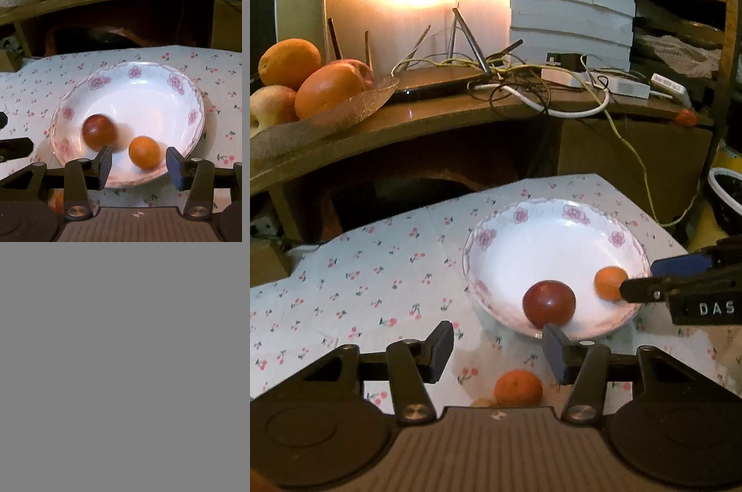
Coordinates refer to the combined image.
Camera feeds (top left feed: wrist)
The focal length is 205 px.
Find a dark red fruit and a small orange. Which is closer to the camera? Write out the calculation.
Dark red fruit: at (99, 132), depth ≈ 21.5 cm
Small orange: at (144, 152), depth ≈ 18.9 cm
Comparison: 18.9 < 21.5
Closer to the camera: small orange
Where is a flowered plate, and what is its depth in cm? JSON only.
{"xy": [138, 75], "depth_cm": 28.9}
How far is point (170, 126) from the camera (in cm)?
23.3
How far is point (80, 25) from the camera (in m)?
0.416
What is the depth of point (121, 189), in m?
0.196
